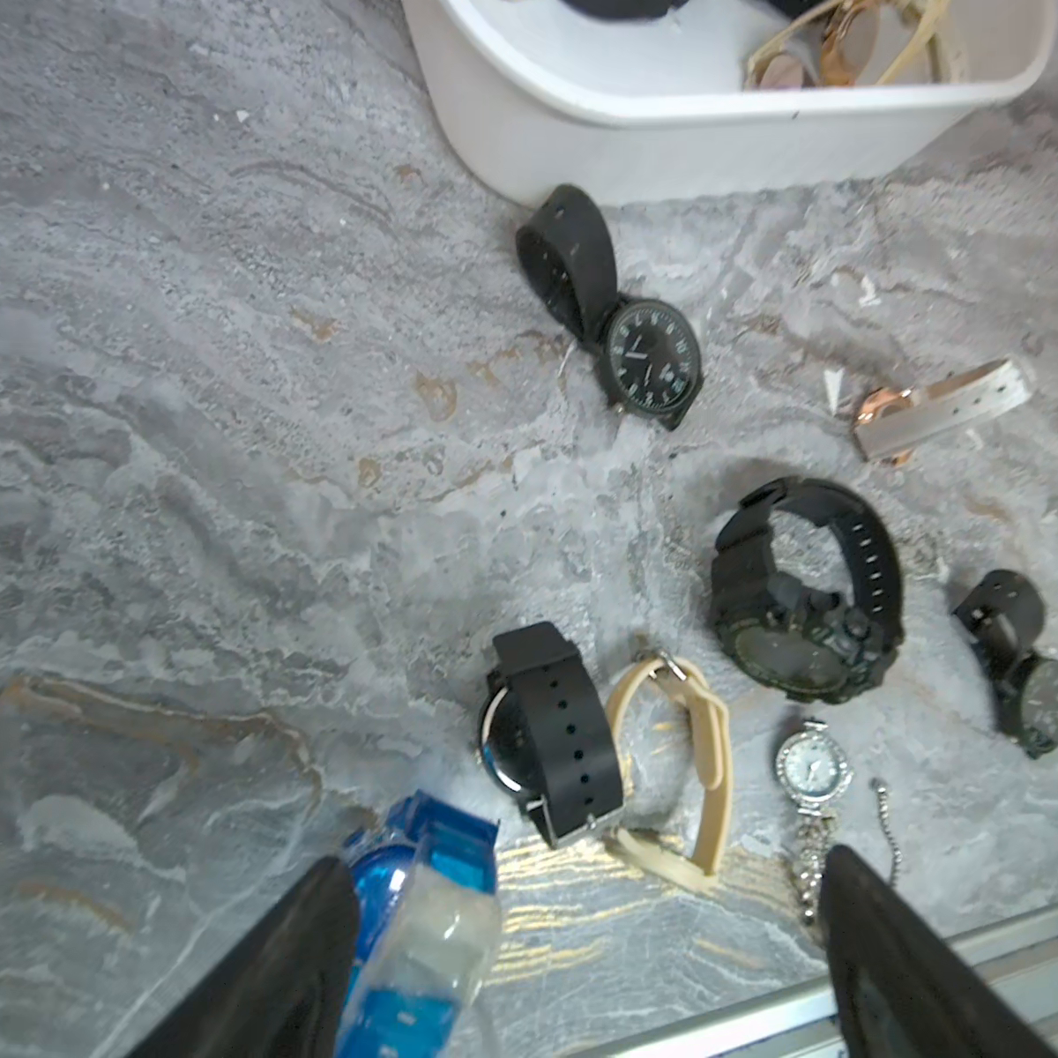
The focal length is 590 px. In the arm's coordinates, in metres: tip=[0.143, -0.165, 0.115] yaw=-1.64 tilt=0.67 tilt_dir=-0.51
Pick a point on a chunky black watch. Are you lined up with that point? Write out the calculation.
Chunky black watch: at (546, 740)
Spot straight below the gripper: (489, 750)
Gap right in the picture ≈ 0.007 m
Gap up in the picture ≈ 0.010 m
Picture right, in the arm's axes = (cos(yaw), sin(yaw)) = (cos(-1.64), sin(-1.64)) = (-0.069, -0.998)
Picture up, in the arm's axes = (-sin(yaw), cos(yaw)) = (0.998, -0.069)
Move = gap right × picture right + gap up × picture up = 0.007 × (-0.069, -0.998) + 0.010 × (0.998, -0.069) = (0.009, -0.008) m
Target = tip + move = (0.143, -0.165) + (0.009, -0.008) = (0.152, -0.173) m
Length of the move = √(0.009² + (-0.008)²) = 0.012 m
Lined up (within 0.02 m)? 0.012 < 0.02, so yes
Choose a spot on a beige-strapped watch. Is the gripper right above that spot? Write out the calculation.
Beige-strapped watch: at (681, 681)
Spot straight below the gripper: (489, 750)
Gap right in the picture ≈ 0.062 m
Gap up in the picture ≈ 0.019 m
Picture right, in the arm's axes = (cos(yaw), sin(yaw)) = (cos(-1.64), sin(-1.64)) = (-0.069, -0.998)
Picture up, in the arm's axes = (-sin(yaw), cos(yaw)) = (0.998, -0.069)
Move = gap right × picture right + gap up × picture up = 0.062 × (-0.069, -0.998) + 0.019 × (0.998, -0.069) = (0.015, -0.063) m
Target = tip + move = (0.143, -0.165) + (0.015, -0.063) = (0.158, -0.228) m
Length of the move = √(0.015² + (-0.063)²) = 0.065 m
Lined up (within 0.02 m)? 0.065 ≥ 0.02, so no
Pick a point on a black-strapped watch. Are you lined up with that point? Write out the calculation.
Black-strapped watch: at (816, 648)
Spot straight below the gripper: (489, 750)
Gap right in the picture ≈ 0.097 m
Gap up in the picture ≈ 0.030 m
Picture right, in the arm's axes = (cos(yaw), sin(yaw)) = (cos(-1.64), sin(-1.64)) = (-0.069, -0.998)
Picture up, in the arm's axes = (-sin(yaw), cos(yaw)) = (0.998, -0.069)
Move = gap right × picture right + gap up × picture up = 0.097 × (-0.069, -0.998) + 0.030 × (0.998, -0.069) = (0.023, -0.099) m
Target = tip + move = (0.143, -0.165) + (0.023, -0.099) = (0.166, -0.264) m
Length of the move = √(0.023² + (-0.099)²) = 0.102 m
Lined up (within 0.02 m)? 0.102 ≥ 0.02, so no
